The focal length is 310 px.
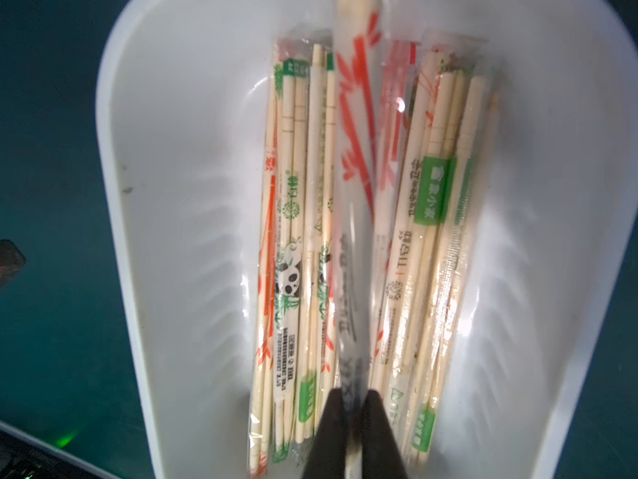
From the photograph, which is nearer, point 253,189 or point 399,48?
point 399,48

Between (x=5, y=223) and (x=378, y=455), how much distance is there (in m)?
0.300

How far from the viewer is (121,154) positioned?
11.7 cm

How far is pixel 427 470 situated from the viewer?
0.176 metres

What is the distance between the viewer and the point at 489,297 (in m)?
0.144

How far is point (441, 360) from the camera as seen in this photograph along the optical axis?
0.155m

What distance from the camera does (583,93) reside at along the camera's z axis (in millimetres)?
81

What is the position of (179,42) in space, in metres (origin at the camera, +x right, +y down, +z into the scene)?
(-0.049, -0.065, 0.115)

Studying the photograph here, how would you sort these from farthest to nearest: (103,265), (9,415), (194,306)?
(9,415) > (103,265) > (194,306)

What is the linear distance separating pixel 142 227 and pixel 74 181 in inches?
4.76

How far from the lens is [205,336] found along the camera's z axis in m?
0.171

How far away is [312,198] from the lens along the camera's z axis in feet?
0.457

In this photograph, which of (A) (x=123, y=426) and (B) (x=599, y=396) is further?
(A) (x=123, y=426)

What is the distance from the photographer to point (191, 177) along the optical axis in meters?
0.145

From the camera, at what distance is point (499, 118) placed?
0.120 m

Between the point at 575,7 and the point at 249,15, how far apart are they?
10.1 centimetres

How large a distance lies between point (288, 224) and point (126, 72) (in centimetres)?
7.6

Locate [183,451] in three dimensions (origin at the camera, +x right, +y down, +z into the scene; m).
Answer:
(-0.069, 0.102, 0.167)

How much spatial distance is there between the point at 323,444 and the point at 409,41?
127mm

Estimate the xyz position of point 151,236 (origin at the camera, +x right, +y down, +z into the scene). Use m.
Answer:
(-0.068, -0.001, 0.134)

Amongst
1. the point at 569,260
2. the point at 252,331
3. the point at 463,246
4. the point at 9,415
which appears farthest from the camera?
the point at 9,415

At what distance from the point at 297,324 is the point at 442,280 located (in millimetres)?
73
